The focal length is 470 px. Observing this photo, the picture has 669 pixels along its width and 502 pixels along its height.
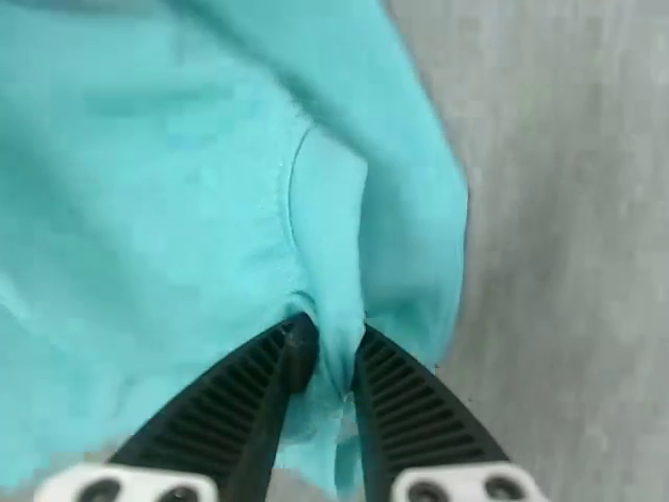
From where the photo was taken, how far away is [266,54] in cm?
14.9

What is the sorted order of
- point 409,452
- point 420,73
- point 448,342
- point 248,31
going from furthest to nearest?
point 448,342 > point 420,73 > point 248,31 > point 409,452

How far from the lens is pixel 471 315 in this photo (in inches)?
7.55

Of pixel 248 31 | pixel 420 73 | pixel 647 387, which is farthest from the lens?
pixel 647 387

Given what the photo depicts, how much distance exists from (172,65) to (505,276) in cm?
14.3

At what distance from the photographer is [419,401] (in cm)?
9.9

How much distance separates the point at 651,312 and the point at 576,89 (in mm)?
103

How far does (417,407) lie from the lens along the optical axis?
0.097 metres

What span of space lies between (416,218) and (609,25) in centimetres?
10.6

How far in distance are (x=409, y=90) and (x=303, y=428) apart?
111 mm

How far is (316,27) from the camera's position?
0.150 meters

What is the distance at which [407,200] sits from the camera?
16.1 centimetres

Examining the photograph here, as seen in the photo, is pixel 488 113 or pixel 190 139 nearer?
pixel 190 139

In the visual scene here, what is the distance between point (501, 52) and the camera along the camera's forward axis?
0.564ft

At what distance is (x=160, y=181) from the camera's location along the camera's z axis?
15.4cm

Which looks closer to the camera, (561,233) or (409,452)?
(409,452)

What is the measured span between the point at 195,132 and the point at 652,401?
0.747 feet

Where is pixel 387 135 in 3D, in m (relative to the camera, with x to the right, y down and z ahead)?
(0.014, -0.039, 0.158)

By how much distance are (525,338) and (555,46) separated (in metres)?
0.115

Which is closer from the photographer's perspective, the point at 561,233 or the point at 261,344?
the point at 261,344

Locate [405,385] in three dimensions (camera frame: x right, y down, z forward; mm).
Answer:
(13, 29, 104)

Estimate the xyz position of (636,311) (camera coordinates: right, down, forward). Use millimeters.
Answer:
(127, 26, 206)

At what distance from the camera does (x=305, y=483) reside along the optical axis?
0.627ft
